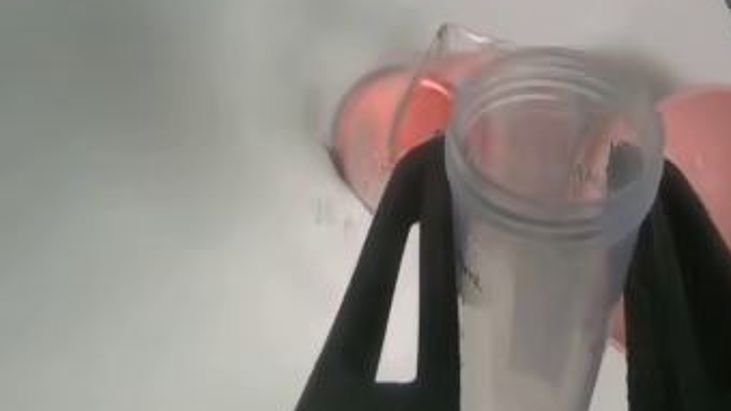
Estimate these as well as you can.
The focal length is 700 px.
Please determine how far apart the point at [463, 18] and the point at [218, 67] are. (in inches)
4.8 inches.
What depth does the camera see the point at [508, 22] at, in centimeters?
36.0 centimeters.
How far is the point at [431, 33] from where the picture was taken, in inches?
13.8 inches.
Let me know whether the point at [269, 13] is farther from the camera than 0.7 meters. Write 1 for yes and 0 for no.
0
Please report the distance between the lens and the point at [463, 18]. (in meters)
0.354 meters.
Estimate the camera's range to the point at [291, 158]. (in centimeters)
34.1 centimeters.
